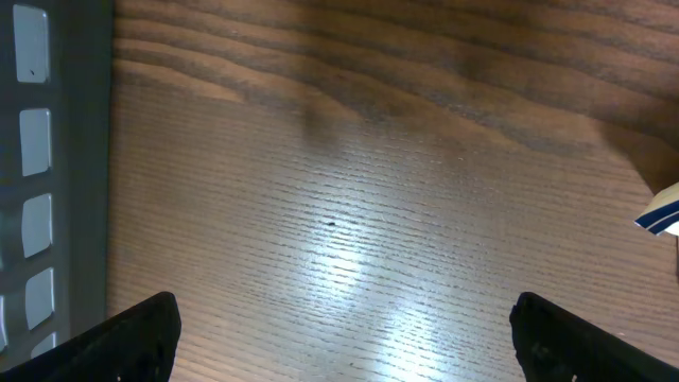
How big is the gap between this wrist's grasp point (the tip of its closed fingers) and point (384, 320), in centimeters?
10.4

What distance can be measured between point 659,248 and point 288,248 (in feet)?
0.59

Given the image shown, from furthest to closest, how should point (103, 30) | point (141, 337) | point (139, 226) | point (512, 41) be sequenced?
point (139, 226) → point (103, 30) → point (512, 41) → point (141, 337)

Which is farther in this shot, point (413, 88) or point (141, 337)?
point (413, 88)

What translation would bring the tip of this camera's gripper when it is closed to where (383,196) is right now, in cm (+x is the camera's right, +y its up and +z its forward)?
(2.2, 3.1, 7.8)

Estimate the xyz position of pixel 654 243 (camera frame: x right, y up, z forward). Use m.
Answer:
(0.146, -0.024, 0.159)

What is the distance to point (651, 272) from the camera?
0.16 meters

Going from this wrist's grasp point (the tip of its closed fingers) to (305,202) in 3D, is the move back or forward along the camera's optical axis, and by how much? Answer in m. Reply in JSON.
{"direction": "forward", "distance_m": 0.085}

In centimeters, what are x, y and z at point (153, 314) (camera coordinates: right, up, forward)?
(-4.8, -3.1, 8.6)

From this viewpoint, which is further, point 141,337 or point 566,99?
point 566,99

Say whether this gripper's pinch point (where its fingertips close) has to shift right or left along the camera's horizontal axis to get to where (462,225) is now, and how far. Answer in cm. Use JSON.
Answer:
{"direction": "right", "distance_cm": 6.1}

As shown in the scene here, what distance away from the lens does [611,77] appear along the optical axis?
14.6 centimetres

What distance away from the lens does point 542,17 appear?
0.474 ft

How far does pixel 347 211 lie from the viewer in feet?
0.58

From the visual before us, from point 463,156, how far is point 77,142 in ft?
0.62

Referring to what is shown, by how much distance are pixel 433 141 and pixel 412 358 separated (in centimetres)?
12.0

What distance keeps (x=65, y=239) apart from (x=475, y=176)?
0.688 ft

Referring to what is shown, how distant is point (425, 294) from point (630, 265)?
97 millimetres

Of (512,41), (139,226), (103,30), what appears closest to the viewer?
(512,41)

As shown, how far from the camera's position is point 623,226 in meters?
0.16

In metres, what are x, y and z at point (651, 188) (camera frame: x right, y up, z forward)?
(0.140, 0.002, 0.153)

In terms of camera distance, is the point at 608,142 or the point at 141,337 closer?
the point at 141,337

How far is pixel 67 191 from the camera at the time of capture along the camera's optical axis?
17.1cm

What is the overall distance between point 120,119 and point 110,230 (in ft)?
0.22

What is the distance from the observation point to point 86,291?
19.8 centimetres

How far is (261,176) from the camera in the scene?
18.0 centimetres

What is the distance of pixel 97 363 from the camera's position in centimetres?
6.9
